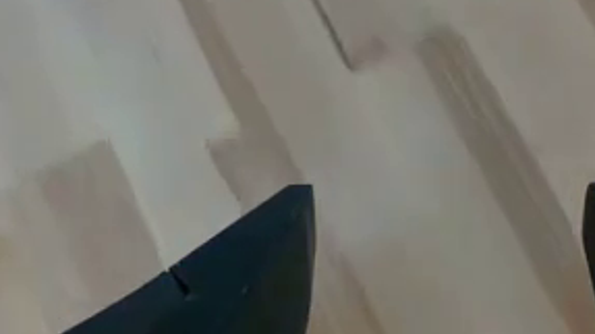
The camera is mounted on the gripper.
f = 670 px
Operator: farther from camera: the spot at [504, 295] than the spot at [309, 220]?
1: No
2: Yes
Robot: 2
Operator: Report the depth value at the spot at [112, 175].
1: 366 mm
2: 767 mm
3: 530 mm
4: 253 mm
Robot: 4
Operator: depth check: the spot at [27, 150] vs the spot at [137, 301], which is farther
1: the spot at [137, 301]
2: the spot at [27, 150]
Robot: 2
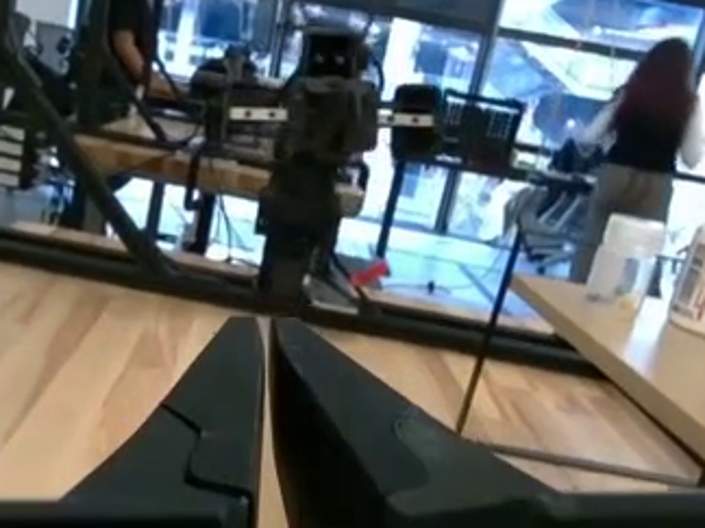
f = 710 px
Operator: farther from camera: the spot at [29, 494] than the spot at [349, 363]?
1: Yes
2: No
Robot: 1
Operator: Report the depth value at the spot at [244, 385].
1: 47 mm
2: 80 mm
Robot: 2
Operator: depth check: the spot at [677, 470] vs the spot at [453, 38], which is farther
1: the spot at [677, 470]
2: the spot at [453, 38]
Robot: 2
